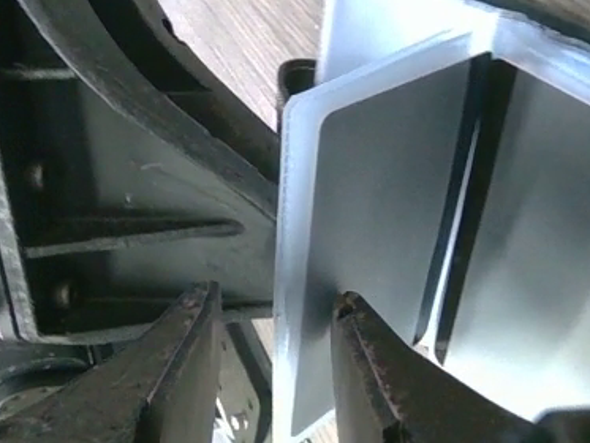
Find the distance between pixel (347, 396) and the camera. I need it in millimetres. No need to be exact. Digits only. 106
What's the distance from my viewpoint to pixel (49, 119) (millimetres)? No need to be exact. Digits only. 149
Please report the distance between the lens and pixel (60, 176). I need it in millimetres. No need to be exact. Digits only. 155
